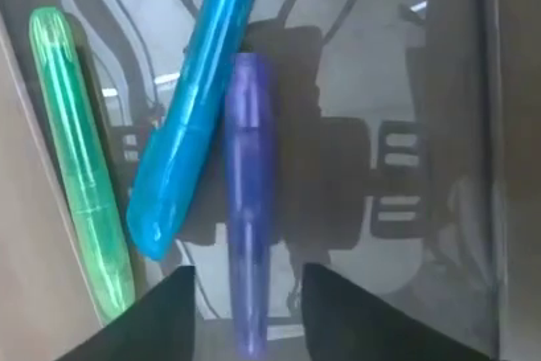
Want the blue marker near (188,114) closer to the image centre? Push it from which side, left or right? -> left
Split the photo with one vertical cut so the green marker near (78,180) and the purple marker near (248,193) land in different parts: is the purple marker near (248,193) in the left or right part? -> right
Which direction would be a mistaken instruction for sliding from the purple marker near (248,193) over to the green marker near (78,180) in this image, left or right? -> right
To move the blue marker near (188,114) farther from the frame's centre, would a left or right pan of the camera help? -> right
